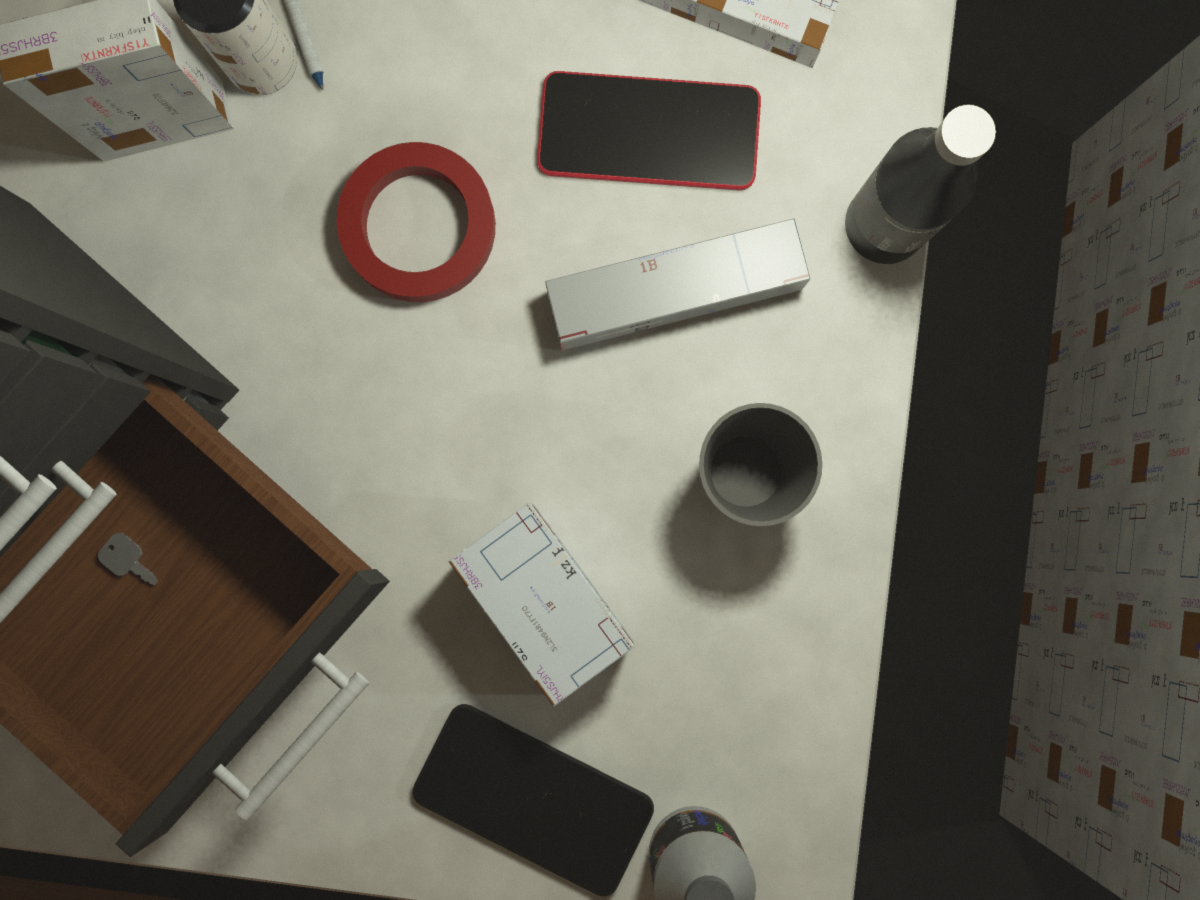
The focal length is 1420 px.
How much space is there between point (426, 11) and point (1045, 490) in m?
1.074

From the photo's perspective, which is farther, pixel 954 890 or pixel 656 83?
pixel 954 890

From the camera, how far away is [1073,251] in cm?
178.9

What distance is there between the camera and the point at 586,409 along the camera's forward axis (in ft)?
3.349

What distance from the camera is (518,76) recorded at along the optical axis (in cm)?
103.7

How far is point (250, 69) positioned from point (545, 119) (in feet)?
0.684

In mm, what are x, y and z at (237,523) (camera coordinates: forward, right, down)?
(913, -233, 47)

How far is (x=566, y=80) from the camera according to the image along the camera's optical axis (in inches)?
40.47

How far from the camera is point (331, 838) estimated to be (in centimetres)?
100.1

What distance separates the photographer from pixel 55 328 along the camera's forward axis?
2.262ft

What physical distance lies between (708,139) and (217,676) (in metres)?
0.504

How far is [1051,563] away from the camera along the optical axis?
171.8 centimetres

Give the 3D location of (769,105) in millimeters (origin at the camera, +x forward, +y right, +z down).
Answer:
(1035, 124, -251)

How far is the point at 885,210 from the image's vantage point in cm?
91.3

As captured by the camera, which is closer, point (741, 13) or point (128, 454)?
point (128, 454)

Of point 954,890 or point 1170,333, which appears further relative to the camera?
point 954,890

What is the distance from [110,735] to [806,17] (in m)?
0.674
